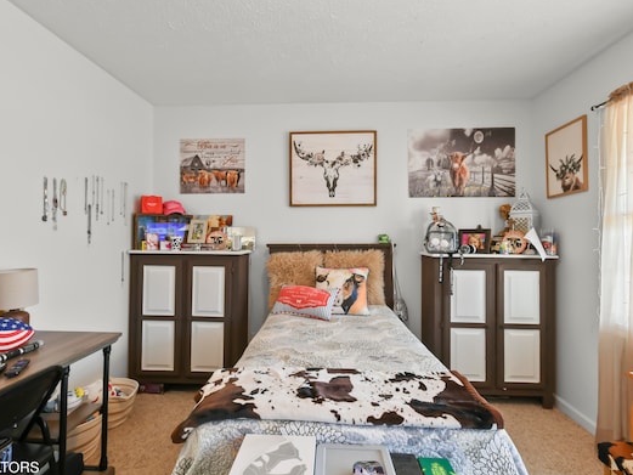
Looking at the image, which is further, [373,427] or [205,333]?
[205,333]

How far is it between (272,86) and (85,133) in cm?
146

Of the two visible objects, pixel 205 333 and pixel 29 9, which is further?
pixel 205 333

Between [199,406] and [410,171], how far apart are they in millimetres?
2579

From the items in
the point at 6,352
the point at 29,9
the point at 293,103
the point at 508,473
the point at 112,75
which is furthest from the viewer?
the point at 293,103

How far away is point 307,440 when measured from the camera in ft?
3.68

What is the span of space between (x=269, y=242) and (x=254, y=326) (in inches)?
32.6

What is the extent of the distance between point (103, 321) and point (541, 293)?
3.46m

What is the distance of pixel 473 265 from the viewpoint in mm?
2611

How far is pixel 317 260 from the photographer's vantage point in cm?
297

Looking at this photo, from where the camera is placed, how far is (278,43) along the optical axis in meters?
2.09

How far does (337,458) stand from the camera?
1.07m

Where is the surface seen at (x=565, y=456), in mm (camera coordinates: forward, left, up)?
(2000, -1543, -1353)

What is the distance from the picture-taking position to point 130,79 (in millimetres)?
2647

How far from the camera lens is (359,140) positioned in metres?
3.07

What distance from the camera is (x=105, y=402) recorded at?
179 centimetres

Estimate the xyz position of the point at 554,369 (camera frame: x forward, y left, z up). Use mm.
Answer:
(2600, -1927, -1069)

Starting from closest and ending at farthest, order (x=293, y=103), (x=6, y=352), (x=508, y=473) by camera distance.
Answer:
(x=508, y=473), (x=6, y=352), (x=293, y=103)

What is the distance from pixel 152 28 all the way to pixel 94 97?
85 cm

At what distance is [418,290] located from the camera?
3.06 meters

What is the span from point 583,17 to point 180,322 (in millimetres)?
3487

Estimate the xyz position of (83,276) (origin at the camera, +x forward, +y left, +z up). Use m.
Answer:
(2.35, 1.69, -0.28)
